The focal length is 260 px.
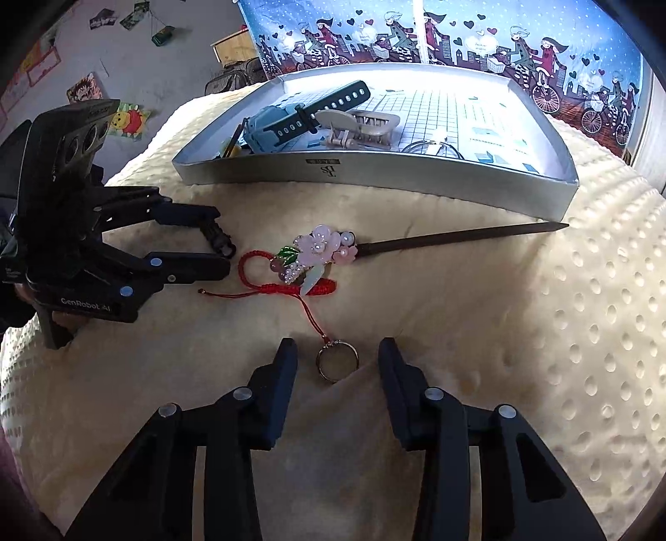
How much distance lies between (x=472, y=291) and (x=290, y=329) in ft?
0.303

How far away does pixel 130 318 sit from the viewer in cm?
9.6

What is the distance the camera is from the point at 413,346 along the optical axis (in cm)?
10.8

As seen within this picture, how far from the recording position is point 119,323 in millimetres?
147

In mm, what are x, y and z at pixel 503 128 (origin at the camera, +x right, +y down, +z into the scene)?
(164, -149, 176)

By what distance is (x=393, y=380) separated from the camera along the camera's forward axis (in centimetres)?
8.4

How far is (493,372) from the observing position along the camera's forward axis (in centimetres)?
9.2

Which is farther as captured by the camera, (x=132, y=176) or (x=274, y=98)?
(x=274, y=98)

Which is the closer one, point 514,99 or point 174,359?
point 174,359

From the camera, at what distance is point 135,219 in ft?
0.477

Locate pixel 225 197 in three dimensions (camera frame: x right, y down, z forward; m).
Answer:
(-0.090, -0.069, 0.190)

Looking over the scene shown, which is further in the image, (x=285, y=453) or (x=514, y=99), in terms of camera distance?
(x=514, y=99)

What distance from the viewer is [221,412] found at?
0.201 feet

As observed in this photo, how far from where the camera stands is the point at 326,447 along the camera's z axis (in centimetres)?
8.8

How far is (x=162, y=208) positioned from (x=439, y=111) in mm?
269

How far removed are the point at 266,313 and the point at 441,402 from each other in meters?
0.096

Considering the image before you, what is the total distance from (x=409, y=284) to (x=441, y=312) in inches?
0.86

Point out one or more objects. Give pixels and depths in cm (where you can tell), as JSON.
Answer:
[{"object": "flower hairpin", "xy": [325, 246], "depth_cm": 13.5}, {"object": "metal ring", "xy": [337, 363]}]
